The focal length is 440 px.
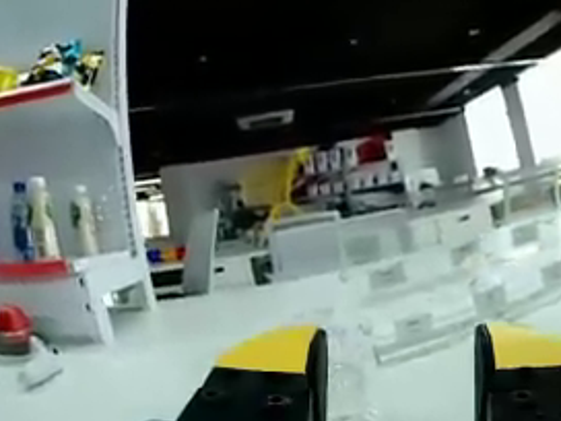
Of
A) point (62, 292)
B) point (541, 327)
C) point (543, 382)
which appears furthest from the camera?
point (62, 292)

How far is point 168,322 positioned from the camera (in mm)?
980

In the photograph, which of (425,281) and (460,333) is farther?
(425,281)

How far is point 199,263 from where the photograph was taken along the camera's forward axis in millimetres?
1885

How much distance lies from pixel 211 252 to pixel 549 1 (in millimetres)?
4496

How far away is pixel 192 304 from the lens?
1.18 m

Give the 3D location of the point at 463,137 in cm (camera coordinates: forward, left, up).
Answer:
(570.0, -255.9, 99.6)

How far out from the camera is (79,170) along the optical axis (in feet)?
3.69

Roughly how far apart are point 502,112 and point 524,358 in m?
6.18

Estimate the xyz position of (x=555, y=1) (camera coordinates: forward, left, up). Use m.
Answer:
(3.751, -3.034, 2.291)

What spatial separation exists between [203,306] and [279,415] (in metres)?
1.09

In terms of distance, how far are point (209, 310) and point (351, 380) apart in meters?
0.82

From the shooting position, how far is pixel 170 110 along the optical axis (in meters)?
5.52

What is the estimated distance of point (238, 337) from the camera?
76.8 centimetres

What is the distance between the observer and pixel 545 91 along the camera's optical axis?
4.79m

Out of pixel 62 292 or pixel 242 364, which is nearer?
pixel 242 364

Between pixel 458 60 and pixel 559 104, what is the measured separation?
1.52 meters

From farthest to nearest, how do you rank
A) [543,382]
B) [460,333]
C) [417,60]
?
[417,60]
[460,333]
[543,382]

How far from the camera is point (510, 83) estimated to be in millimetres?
5182

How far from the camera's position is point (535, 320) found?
1.558 feet

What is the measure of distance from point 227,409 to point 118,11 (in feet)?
4.37

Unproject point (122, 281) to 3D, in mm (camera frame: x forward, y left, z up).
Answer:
(1005, 386, -183)

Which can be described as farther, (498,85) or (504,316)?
(498,85)
